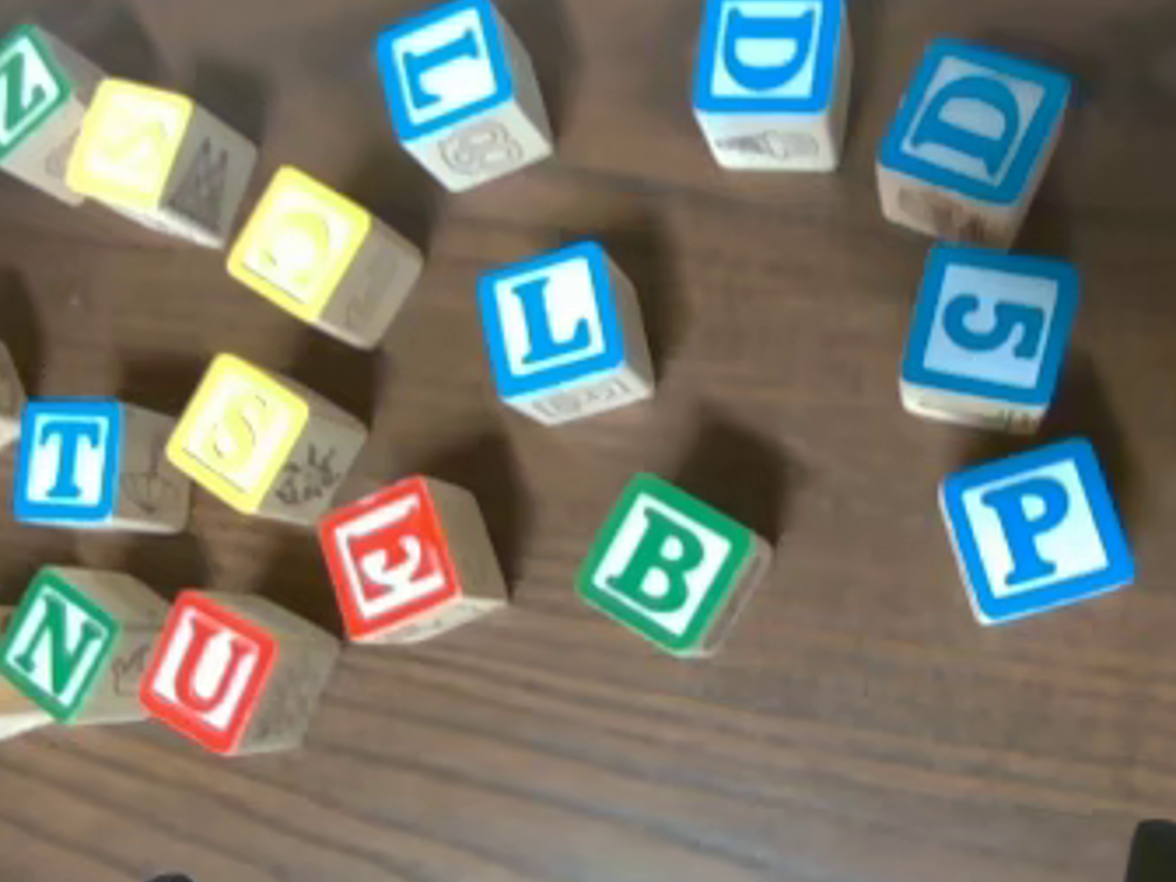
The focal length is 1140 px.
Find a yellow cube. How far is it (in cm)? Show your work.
Location: (267, 442)
Edge pixels: (191, 404), (335, 485)
Size in pixels = √((335 − 191)² + (485 − 404)²) = 165 px
True size ≈ 3.9 cm
Depth = focal length × true size ÷ size in pixels = 1140 × 3.9 ÷ 165 = 26.9 cm
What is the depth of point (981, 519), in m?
0.223
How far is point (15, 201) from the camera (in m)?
0.333
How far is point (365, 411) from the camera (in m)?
0.295
